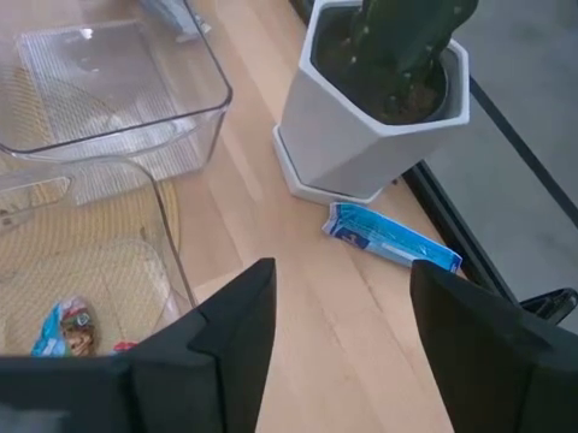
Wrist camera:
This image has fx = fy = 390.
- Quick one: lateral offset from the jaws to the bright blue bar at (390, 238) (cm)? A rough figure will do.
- Maybe 7 cm right.
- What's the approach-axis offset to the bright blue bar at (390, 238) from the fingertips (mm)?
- Close to 228 mm.
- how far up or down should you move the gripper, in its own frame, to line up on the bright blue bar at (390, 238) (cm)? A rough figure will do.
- Shift 9 cm down.
